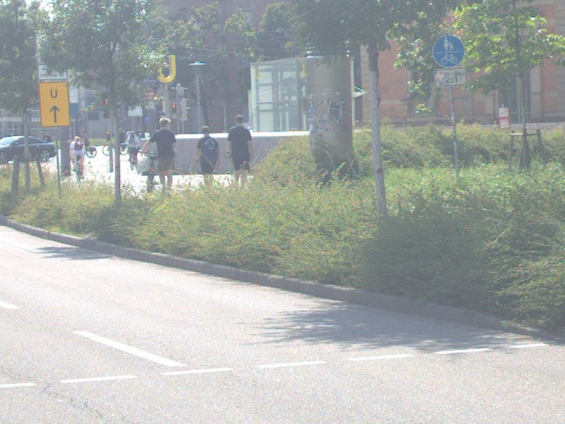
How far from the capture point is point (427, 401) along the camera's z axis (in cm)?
1080

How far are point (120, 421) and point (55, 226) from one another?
74.7 feet

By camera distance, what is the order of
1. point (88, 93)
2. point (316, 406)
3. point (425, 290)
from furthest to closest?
point (88, 93), point (425, 290), point (316, 406)

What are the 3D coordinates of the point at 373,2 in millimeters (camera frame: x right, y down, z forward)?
(936, -2131, 18274)

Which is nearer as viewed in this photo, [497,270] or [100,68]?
[497,270]

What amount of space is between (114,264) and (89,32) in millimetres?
5741

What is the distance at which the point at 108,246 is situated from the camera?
90.3 ft

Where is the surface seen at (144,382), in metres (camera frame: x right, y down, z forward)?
(-0.92, 1.13, 11.98)

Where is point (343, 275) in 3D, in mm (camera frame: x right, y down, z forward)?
(629, 641, 18295)

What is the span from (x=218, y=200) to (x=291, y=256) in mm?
4444

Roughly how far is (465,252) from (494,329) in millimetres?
1514

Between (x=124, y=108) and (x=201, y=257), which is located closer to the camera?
(x=201, y=257)

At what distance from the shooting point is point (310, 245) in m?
19.2

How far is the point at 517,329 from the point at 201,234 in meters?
8.88

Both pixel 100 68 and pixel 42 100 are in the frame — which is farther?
pixel 42 100

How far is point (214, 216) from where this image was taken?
2265 centimetres

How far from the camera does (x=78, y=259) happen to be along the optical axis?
25104mm

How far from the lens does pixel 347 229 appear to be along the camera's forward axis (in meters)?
19.7

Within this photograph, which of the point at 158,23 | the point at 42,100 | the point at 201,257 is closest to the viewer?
the point at 201,257

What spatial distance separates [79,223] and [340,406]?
70.0 ft

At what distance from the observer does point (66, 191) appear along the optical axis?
119ft

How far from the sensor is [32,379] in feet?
40.3

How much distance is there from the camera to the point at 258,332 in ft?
49.1
